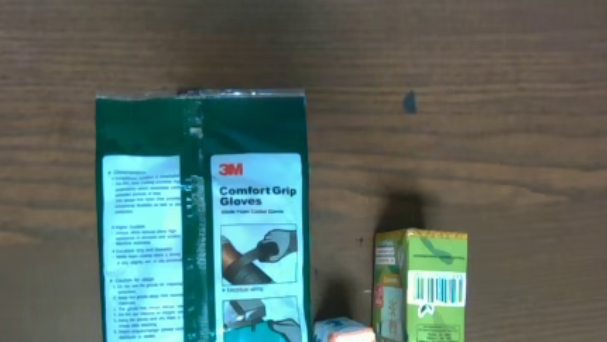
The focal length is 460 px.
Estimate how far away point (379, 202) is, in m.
0.323
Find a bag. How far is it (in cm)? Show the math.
Pixel: (203, 151)
Edges: (102, 294), (308, 288)
Size in pixels = sqrt((308 - 102)^2 + (294 - 288)^2) = 206 px
Physical size ≈ 13.2 cm
Distance = focal length * physical size / size in pixels = 460 * 13.2 / 206 = 29.5 cm
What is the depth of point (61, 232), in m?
0.297
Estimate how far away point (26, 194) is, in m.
0.296
